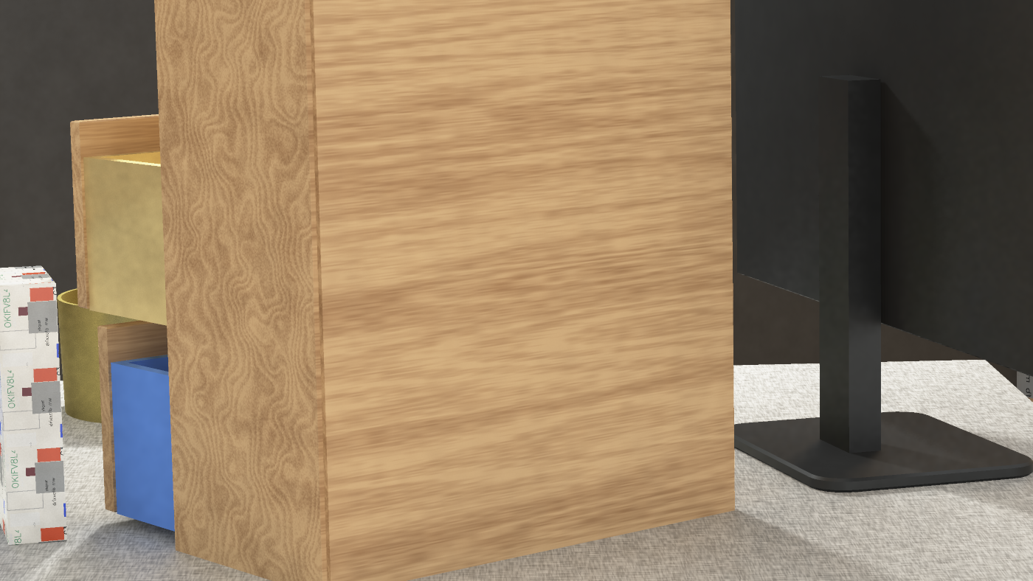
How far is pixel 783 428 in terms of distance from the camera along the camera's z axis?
2.097 meters

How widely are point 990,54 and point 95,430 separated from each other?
2.625ft

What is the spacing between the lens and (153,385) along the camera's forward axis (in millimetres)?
1809

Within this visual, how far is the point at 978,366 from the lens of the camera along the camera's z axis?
7.884 ft

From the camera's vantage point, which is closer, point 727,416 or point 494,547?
point 494,547

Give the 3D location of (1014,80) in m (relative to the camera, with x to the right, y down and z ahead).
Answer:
(0.319, -0.135, 1.769)

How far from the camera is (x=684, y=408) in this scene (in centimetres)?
182.8

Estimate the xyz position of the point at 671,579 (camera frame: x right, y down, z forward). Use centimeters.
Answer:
(9.5, 17.6, 168.4)

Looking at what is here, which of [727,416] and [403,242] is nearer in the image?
[403,242]

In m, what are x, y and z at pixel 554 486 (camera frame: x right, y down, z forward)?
(0.024, 0.126, 1.762)

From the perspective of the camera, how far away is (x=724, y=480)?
6.094 feet

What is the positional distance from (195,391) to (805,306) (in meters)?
3.696

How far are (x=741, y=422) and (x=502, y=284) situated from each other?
0.502 meters

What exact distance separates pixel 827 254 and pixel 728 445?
8.76 inches

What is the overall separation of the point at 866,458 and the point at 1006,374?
12.350 ft

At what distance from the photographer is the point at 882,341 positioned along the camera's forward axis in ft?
17.970

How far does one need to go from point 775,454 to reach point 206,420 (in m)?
0.465

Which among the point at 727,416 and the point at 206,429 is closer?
the point at 206,429

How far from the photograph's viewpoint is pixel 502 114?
170.5 centimetres

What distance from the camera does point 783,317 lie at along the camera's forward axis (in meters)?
5.335

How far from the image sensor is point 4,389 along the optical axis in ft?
5.876
